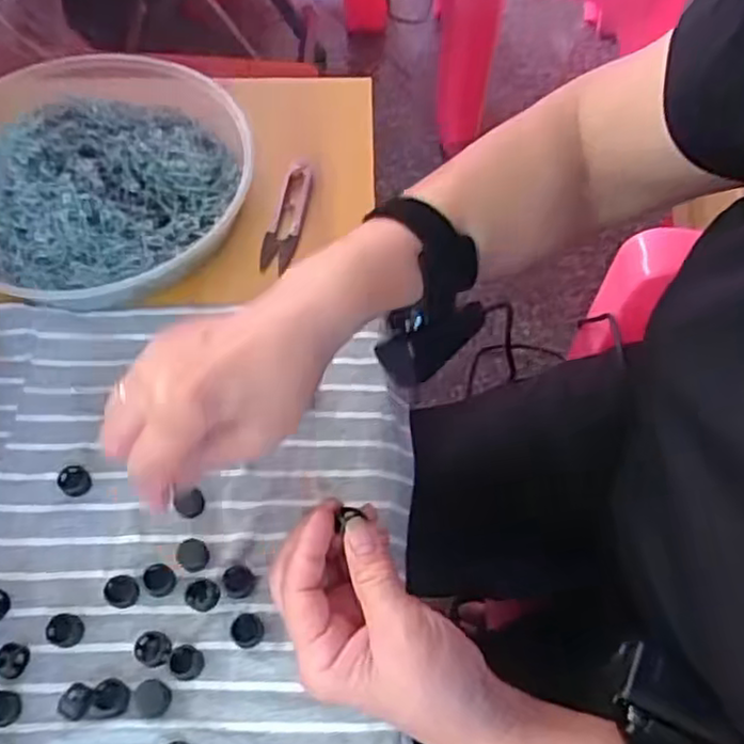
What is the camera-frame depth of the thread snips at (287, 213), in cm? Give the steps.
Edges: (305, 163), (264, 272)
Physical size parallel to the image plane ≈ 8.5 cm
Size in pixels = √((305 − 264)² + (272 − 163)²) = 116 px
Focal length ≈ 730 px
Depth = focal length × physical size ÷ size in pixels = 730 × 8.5 ÷ 116 = 53.5 cm
